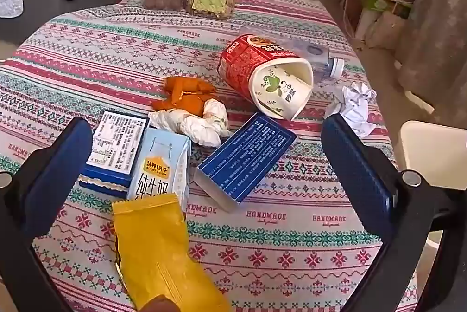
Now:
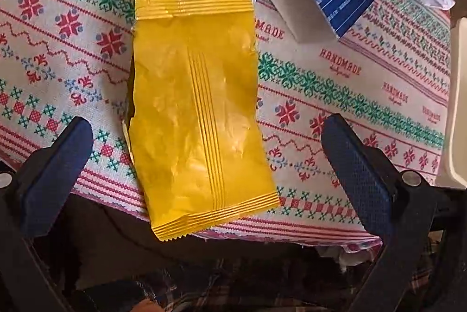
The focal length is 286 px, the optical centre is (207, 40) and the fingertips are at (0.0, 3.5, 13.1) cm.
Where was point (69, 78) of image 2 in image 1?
[87, 249]
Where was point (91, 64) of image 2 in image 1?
[99, 241]
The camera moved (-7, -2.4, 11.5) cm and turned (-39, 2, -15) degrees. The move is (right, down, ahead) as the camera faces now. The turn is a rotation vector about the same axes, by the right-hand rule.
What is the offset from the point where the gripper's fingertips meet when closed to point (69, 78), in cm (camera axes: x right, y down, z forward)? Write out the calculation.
In image 1: (87, 249)
Lens distortion: too large to triangulate
Depth by eye ≈ 14.3 cm
Right of the camera ≈ -7.6 cm
Down from the camera ≈ 2.1 cm
From the fingertips = (right, down, depth) − fingertips = (-7.6, 2.1, 14.3) − (0.0, 3.5, 13.1) = (-7.6, -1.4, 1.2) cm
Is that point where the fingertips would close? no
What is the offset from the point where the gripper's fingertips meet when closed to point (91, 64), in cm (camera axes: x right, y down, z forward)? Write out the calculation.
In image 1: (99, 241)
Lens distortion: too large to triangulate
Depth by eye ≈ 14.9 cm
Right of the camera ≈ -6.4 cm
Down from the camera ≈ 1.3 cm
From the fingertips = (right, down, depth) − fingertips = (-6.4, 1.3, 14.9) − (0.0, 3.5, 13.1) = (-6.4, -2.2, 1.8) cm
Is that point where the fingertips would close? no
